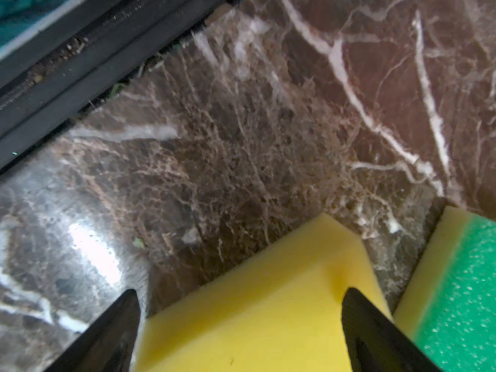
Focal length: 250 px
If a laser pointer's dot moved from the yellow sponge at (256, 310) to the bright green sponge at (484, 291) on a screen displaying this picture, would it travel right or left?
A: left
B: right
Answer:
B
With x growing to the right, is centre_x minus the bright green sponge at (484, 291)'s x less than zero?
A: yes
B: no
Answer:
A
